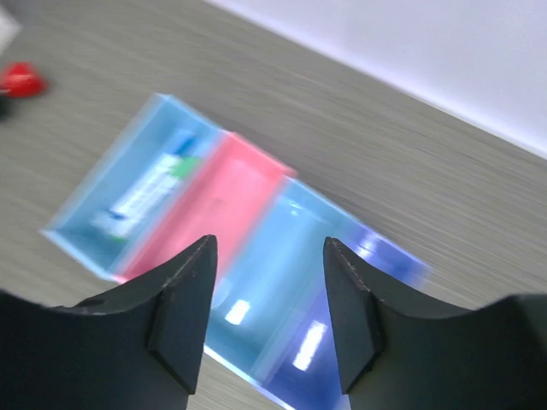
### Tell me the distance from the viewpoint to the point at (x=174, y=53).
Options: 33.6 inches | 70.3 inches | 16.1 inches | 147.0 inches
16.1 inches

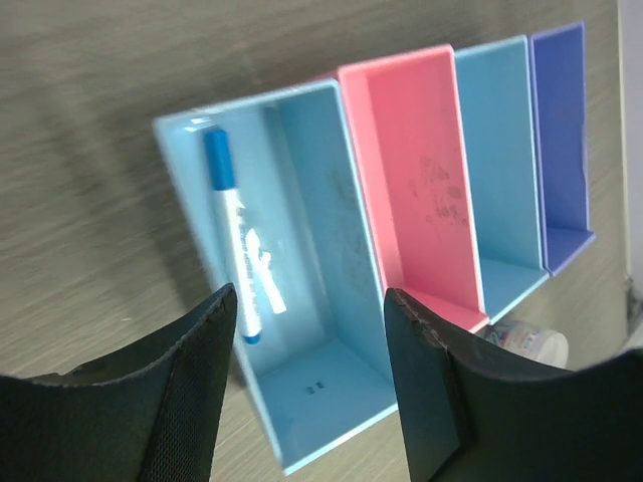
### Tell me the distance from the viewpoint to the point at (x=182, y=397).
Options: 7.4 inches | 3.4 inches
3.4 inches

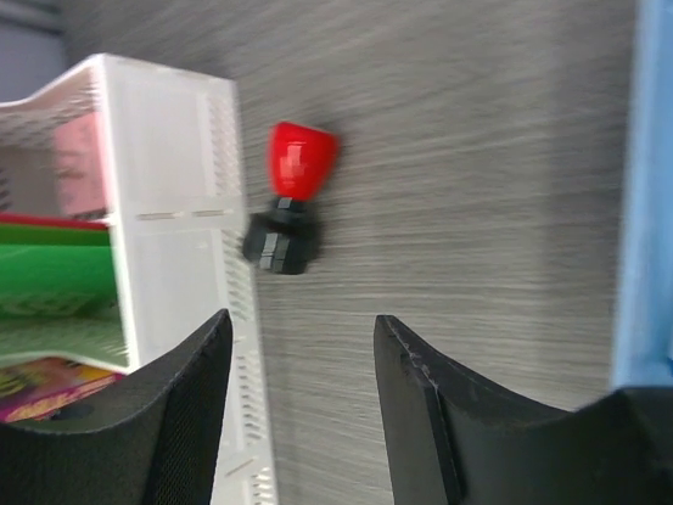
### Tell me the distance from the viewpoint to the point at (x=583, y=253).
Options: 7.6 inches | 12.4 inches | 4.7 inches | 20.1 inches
7.6 inches

